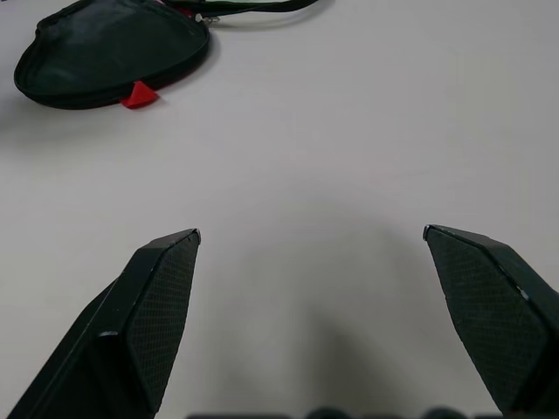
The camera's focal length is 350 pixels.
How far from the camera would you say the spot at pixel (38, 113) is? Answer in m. Somewhere near 0.278 meters.
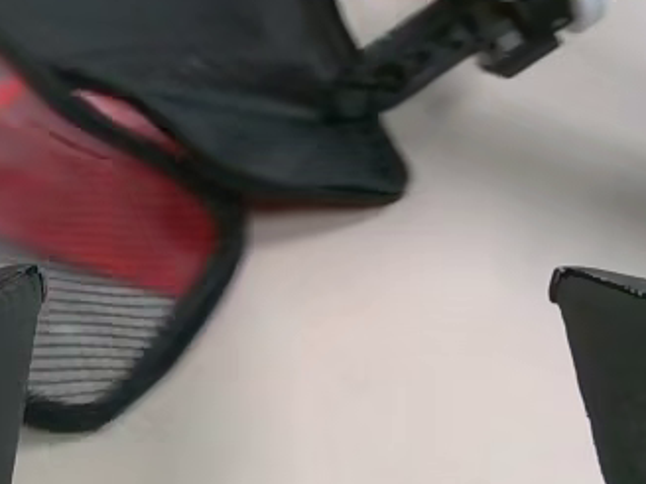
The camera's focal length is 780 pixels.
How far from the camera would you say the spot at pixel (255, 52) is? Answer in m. Somewhere near 0.361 meters.
